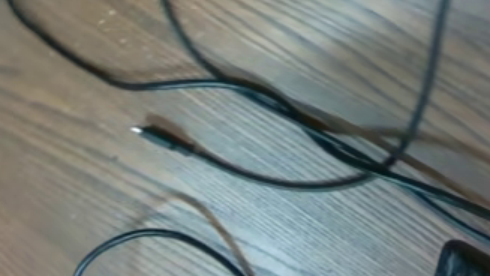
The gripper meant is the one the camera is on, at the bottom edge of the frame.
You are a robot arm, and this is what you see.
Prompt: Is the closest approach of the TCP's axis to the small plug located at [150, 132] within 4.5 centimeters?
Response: no

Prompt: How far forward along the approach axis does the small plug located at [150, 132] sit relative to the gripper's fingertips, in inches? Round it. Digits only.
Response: 8

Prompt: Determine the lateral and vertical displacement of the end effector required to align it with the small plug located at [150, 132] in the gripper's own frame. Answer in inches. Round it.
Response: left by 1 and down by 4

